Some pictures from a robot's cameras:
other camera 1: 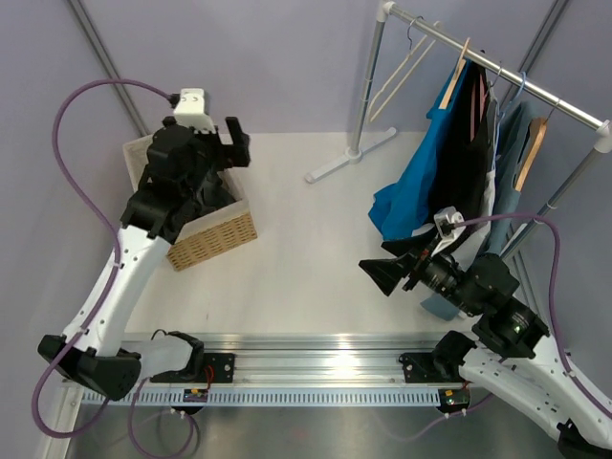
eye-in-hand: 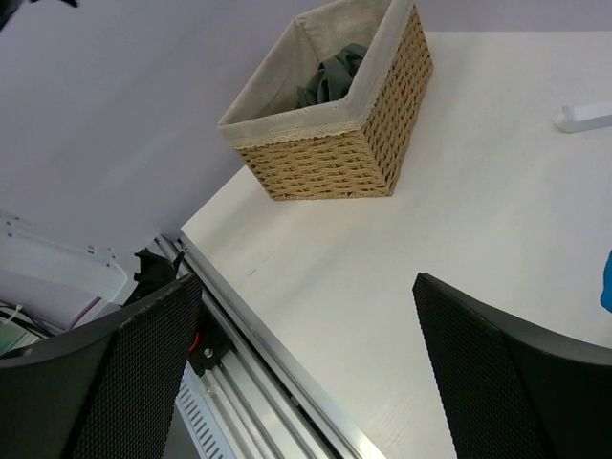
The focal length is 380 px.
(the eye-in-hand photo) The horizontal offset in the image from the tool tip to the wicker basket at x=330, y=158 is 3.5 cm to the right.
